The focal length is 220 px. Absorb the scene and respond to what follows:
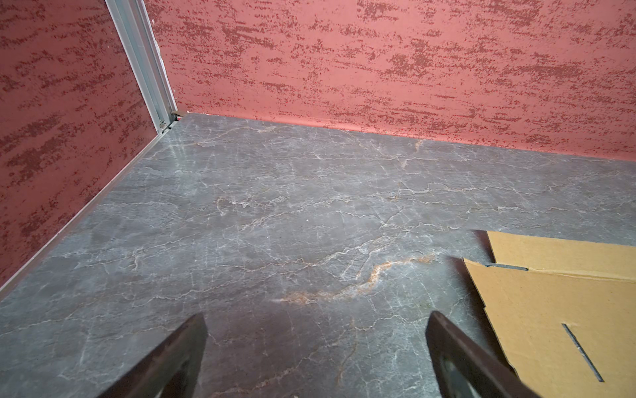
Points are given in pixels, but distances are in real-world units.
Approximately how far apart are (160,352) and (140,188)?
0.851 feet

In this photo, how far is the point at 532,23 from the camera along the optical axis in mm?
328

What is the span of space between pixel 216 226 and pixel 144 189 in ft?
0.356

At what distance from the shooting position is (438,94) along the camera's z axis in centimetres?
40.1

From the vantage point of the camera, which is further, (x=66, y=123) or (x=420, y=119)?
(x=420, y=119)

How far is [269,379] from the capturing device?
0.513 feet

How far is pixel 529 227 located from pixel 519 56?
10.20 inches

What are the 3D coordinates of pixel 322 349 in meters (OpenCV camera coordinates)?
(0.005, 0.109, 0.172)

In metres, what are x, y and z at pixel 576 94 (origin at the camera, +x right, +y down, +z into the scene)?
(0.454, -0.168, 0.389)

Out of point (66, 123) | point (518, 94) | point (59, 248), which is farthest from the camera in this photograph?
point (518, 94)

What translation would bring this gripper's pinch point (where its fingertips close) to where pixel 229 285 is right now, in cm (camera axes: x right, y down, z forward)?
(-7.6, 2.2, 10.5)

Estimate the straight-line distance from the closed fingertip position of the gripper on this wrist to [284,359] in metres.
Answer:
0.097

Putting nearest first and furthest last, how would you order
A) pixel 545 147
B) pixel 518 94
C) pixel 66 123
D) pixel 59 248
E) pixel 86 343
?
pixel 86 343, pixel 59 248, pixel 66 123, pixel 518 94, pixel 545 147

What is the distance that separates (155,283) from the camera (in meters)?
0.194

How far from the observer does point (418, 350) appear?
7.00 inches

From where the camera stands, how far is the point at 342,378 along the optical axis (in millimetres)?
161

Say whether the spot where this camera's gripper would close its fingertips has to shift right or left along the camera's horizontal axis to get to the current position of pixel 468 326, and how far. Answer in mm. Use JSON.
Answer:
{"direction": "right", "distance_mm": 133}

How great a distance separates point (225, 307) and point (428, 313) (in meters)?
0.176

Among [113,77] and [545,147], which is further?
[545,147]

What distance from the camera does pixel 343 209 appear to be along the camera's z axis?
0.911 ft

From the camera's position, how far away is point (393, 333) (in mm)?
185

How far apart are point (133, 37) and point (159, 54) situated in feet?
0.129

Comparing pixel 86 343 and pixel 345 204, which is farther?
pixel 345 204

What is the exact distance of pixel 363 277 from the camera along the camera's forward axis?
21.7 centimetres

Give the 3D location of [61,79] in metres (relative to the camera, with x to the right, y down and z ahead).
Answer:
(-0.298, -0.129, 0.262)

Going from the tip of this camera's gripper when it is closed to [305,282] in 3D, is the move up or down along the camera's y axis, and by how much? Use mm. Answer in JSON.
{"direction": "down", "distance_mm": 23}

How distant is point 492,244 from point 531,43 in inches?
12.53
